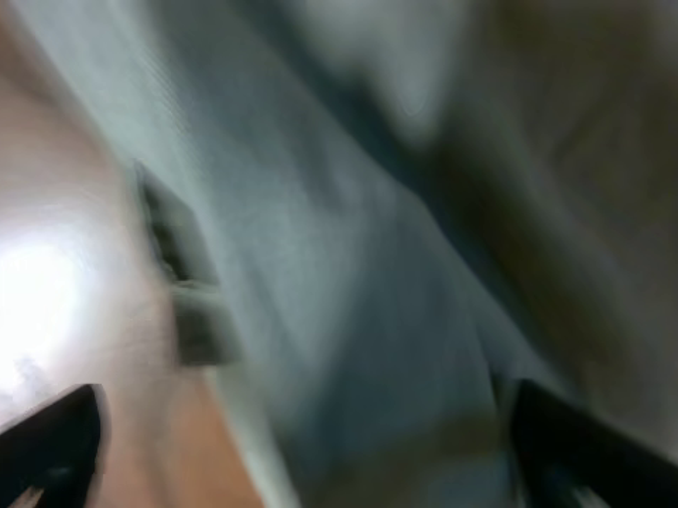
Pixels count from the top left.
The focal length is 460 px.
> Which is the closer of the two, pixel (68, 428) or pixel (76, 346)?
Pixel (68, 428) is closer to the camera.
> Which is the closer of the two, pixel (168, 421) or pixel (81, 120)?
Pixel (81, 120) is closer to the camera.
> I'd like the distance from the camera to pixel (171, 381). Answer in millimetres.
Close to 146 mm.
> Where along the depth axis is pixel (154, 415), counting from the camera? Answer in millimetres.
147 mm from the camera.
